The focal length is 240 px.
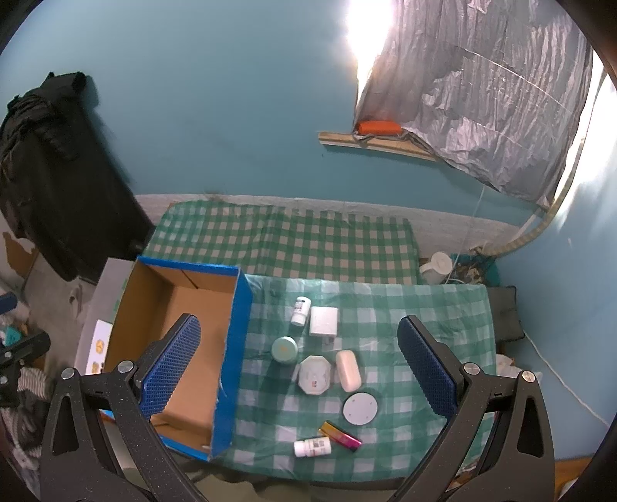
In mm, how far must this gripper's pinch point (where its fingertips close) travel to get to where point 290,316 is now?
312

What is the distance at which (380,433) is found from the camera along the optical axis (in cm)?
29.9

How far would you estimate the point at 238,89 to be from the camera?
0.59 metres

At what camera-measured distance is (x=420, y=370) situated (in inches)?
3.20

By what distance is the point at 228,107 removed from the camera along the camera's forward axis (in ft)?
2.12

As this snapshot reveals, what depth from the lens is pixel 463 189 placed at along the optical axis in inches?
30.10

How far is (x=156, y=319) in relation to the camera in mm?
422

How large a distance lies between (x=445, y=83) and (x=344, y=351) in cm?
79.5

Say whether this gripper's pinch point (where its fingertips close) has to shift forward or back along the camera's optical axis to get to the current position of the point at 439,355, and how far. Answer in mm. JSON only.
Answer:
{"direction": "back", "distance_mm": 57}

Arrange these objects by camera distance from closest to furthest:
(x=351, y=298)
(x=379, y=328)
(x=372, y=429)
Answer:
(x=372, y=429), (x=379, y=328), (x=351, y=298)

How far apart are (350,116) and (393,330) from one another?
0.60 metres

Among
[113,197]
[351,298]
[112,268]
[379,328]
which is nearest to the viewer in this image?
[379,328]

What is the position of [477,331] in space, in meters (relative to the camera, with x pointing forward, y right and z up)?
(0.374, 0.377, -0.173)

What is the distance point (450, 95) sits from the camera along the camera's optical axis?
0.52m

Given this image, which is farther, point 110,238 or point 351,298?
point 110,238

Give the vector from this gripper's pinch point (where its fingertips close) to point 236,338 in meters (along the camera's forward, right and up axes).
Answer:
(0.216, -0.100, -0.102)

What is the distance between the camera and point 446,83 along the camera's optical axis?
496mm

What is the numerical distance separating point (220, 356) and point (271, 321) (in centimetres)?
11.8

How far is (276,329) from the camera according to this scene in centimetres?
41.6

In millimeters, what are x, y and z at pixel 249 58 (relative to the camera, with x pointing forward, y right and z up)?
(501, -141, 538)

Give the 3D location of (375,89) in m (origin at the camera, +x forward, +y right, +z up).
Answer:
(0.573, 0.231, 0.485)

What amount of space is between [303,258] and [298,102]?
54.4cm

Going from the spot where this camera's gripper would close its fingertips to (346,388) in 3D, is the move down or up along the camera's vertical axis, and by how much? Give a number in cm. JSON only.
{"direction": "down", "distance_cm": 18.7}

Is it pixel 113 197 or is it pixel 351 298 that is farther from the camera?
pixel 113 197

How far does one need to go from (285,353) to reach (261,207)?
761 millimetres

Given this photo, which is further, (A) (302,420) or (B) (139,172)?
(B) (139,172)

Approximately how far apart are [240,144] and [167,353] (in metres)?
0.83
